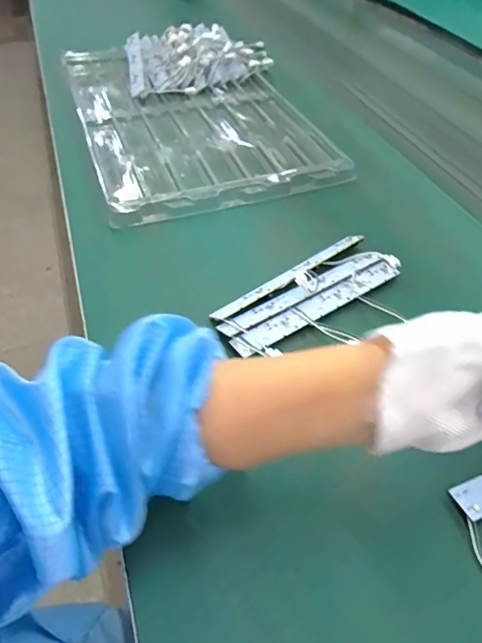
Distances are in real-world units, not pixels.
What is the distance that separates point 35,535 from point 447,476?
27.2cm

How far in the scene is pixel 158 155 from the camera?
2.050 ft

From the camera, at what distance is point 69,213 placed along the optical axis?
0.540 m

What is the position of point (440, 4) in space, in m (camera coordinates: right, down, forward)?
(0.544, -0.861, 1.267)

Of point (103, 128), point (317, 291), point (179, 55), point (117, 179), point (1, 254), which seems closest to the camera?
point (317, 291)

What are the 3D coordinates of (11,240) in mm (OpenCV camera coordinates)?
(-758, -267, 1539)

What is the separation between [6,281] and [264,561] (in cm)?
141.3

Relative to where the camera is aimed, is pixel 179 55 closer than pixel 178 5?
Yes

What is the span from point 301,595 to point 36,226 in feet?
5.029

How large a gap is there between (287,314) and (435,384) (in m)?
0.198

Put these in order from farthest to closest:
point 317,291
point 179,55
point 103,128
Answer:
1. point 179,55
2. point 103,128
3. point 317,291

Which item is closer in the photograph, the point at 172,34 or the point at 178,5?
the point at 172,34

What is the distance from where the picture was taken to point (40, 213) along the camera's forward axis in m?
1.569

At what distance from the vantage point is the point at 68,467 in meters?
0.239

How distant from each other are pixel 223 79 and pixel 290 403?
0.697 metres

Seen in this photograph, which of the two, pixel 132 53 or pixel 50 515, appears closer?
pixel 50 515

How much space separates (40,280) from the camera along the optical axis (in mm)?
1476

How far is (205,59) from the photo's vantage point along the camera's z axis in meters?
0.773

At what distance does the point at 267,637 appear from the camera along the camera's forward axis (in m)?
0.287

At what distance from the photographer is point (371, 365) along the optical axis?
257 millimetres

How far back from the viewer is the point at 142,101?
729 millimetres

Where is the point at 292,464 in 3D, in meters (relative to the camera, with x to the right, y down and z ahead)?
(0.036, 0.100, 0.327)

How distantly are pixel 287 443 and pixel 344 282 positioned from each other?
0.763ft
